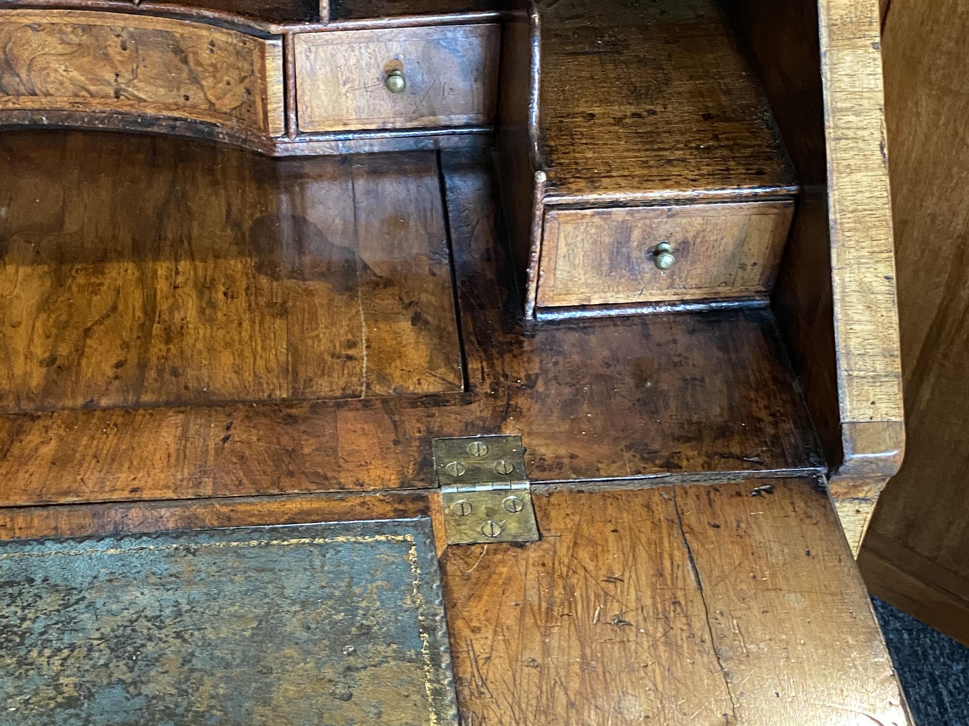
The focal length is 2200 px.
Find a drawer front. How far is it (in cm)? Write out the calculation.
Pixel: (660, 254)
Endpoints: (541, 264), (782, 243)
Apparent span = √((782 - 541)² + (264 - 243)²) = 242 px
Physical span ≈ 13.2 cm
Distance from the camera = focal length · physical span / apparent span = 2200 · 13.2 / 242 = 120.0 cm
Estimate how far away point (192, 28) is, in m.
1.231
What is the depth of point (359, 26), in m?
1.221
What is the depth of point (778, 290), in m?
1.211
